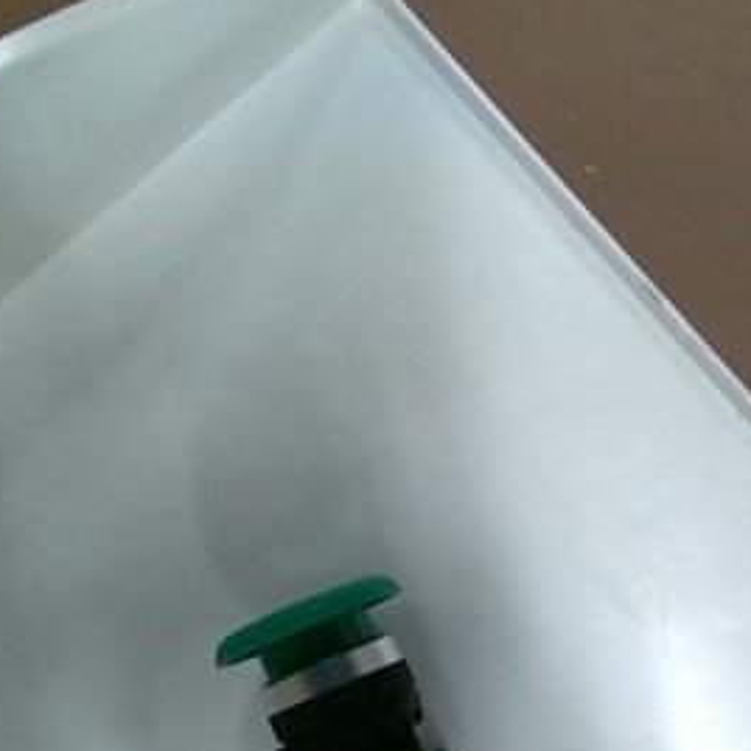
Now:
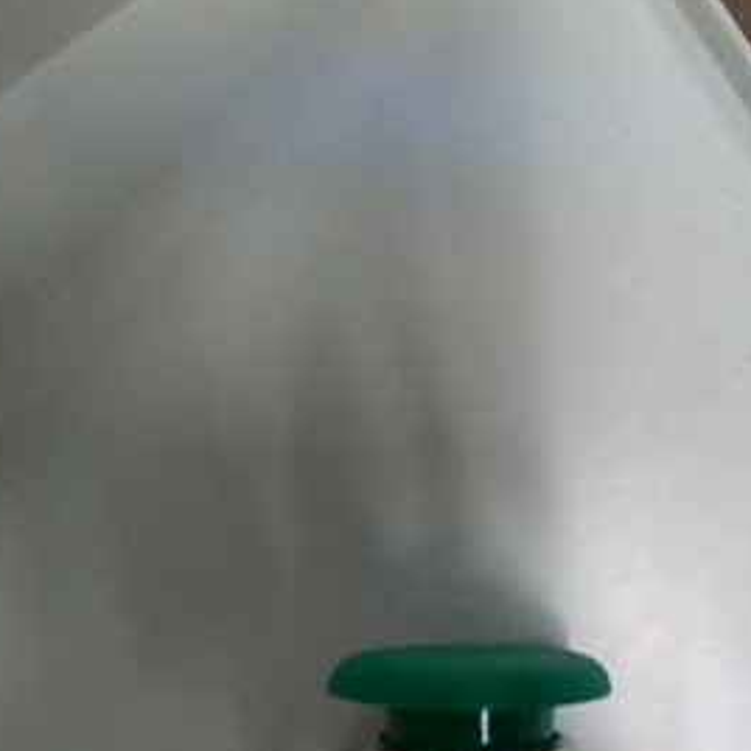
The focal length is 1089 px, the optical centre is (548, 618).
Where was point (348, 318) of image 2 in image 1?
[294, 384]
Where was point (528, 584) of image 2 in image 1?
[437, 558]
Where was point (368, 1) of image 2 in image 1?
[289, 170]
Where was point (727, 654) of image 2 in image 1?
[587, 596]
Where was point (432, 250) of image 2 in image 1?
[348, 332]
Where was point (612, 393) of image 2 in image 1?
[484, 417]
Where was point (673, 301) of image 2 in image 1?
[521, 348]
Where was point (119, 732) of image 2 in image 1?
[156, 690]
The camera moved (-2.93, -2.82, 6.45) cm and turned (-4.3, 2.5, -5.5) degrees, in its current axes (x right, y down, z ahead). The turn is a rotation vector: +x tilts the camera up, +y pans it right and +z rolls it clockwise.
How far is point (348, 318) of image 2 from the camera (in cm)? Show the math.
In image 1: (294, 384)
Lens distortion: small
With the camera's turn undone = (294, 384) rotated by (4.3, -2.5, 5.5) degrees = (266, 267)
Shift in x = 266 − 348 = -82 px
Pixels from centre = 266 − 548 = -282 px
Depth = (focal length × move right − pixels from centre × move ahead) ÷ shift = (1089 × (-2.93) − (-282) × 6.45) ÷ (-82) = (-3190.77 − (-1818.9)) ÷ (-82) = -1371.87 ÷ (-82) = 16.7 cm
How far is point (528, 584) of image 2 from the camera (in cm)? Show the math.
In image 1: (437, 558)
Lens distortion: small
With the camera's turn undone = (437, 558) rotated by (4.3, -2.5, 5.5) degrees = (398, 462)
Shift in x = 398 − 528 = -130 px
Pixels from centre = 398 − 548 = -150 px
Depth = (focal length × move right − pixels from centre × move ahead) ÷ shift = (1089 × (-2.93) − (-150) × 6.45) ÷ (-130) = (-3190.77 − (-967.5)) ÷ (-130) = -2223.27 ÷ (-130) = 17.1 cm
